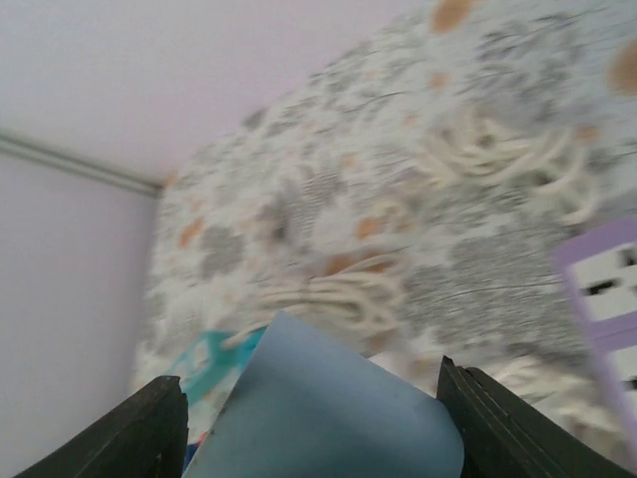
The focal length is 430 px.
[request] What's the range from the camera to the point at (x=30, y=192)?
[reply] 71.0 centimeters
[request] Quick sanity check: the point at (x=285, y=30) more than 30 centimeters out from the camera? Answer yes or no.
[reply] yes
[request] So is the point at (x=440, y=324) further from the camera than 60 centimeters, would you say? Answer yes or no.
[reply] no
[request] Let me check the distance from the point at (x=440, y=324) to the point at (x=36, y=253).
[reply] 67.3 centimeters
[request] Which is further off, the point at (x=266, y=73) or the point at (x=621, y=410)?
[reply] the point at (x=266, y=73)
[request] Find the distance between the point at (x=36, y=253) and the camera.
[reply] 69.8 centimeters
